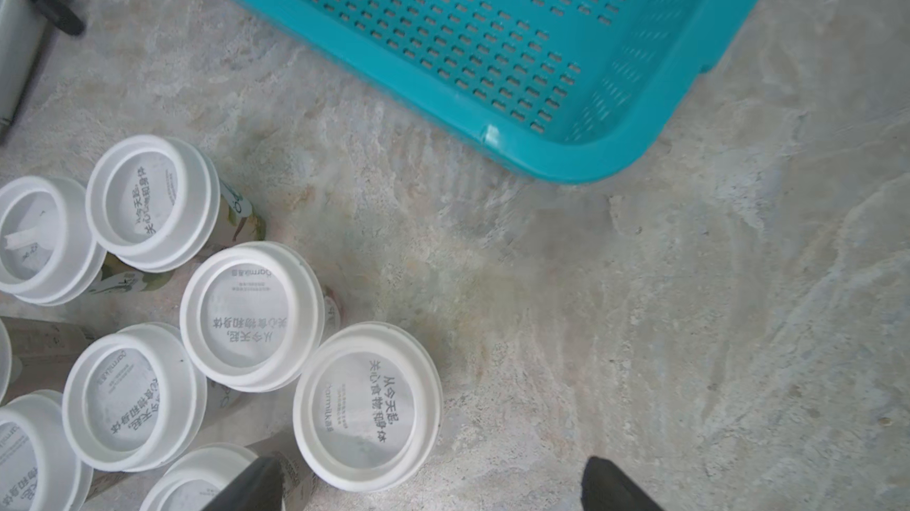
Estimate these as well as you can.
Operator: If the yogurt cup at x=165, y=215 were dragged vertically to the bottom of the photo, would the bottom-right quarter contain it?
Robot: no
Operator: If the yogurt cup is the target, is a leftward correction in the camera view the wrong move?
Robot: no
